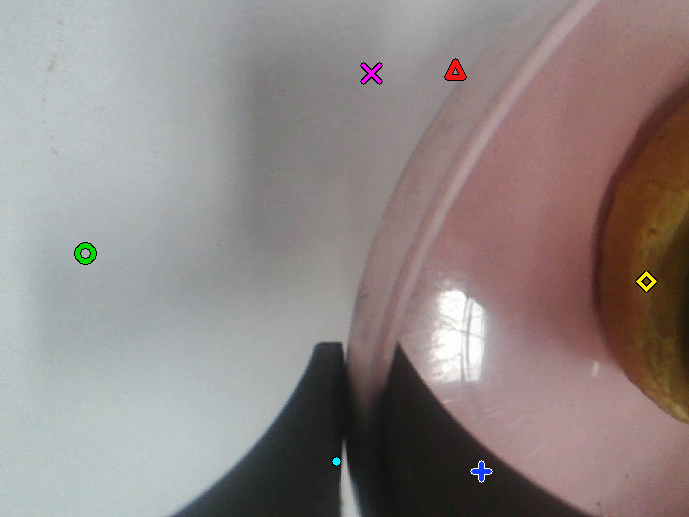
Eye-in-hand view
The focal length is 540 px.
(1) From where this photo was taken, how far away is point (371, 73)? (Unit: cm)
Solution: 17.4cm.
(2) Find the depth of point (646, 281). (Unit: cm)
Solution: 12.3cm.
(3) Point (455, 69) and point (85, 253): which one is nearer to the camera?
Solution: Point (85, 253).
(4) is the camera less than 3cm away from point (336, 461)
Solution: No.
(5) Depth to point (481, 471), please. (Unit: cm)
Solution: 7.1cm.
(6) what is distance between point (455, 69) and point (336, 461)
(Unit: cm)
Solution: 15.0cm.
